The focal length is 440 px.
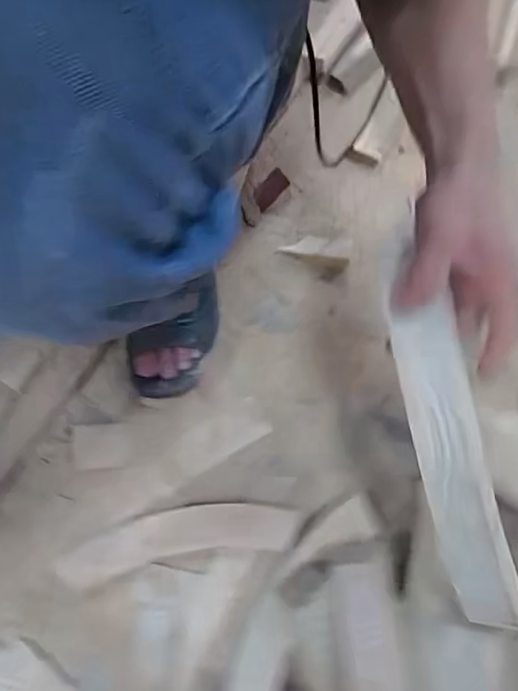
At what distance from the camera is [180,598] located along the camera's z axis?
44.3 centimetres

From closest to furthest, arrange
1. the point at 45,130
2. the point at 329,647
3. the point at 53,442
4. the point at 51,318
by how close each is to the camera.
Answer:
the point at 45,130 → the point at 51,318 → the point at 329,647 → the point at 53,442

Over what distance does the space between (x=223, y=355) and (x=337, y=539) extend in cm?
24.9

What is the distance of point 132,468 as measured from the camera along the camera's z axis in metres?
0.486

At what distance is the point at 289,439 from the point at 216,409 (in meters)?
0.097

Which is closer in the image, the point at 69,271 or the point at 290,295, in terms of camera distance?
the point at 69,271

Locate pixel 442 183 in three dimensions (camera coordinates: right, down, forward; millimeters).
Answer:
(125, -110, 331)

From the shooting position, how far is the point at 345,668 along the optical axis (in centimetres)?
36.3

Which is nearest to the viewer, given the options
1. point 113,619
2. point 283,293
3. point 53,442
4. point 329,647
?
point 329,647

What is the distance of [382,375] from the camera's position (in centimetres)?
56.4

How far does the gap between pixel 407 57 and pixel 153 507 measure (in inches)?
18.30

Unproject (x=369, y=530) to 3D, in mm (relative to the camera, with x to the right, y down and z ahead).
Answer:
(117, 200, 465)

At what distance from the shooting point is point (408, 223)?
642 millimetres

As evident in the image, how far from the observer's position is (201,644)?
427 millimetres

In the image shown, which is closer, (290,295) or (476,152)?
(476,152)

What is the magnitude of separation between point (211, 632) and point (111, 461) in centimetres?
21.5

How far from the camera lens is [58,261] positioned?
13.0 centimetres

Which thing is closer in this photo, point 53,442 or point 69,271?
point 69,271

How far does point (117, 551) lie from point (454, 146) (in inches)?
18.98

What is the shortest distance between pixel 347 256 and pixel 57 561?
520 mm

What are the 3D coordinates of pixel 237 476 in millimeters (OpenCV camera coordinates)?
(-27, 155, 502)

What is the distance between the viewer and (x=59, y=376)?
50.7 centimetres

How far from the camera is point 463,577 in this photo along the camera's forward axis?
356mm
